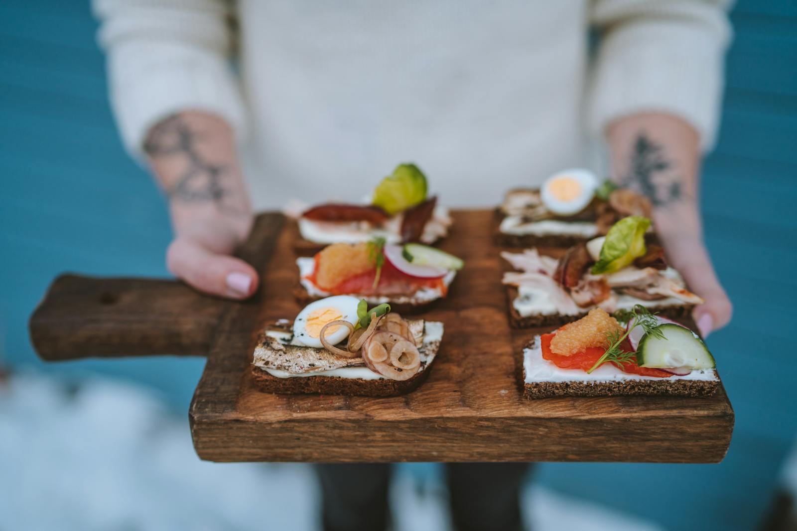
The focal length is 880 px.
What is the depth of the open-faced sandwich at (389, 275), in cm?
56.1
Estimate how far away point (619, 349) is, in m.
0.488
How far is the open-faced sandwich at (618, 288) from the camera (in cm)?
54.7
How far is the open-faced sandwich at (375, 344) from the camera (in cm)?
50.1
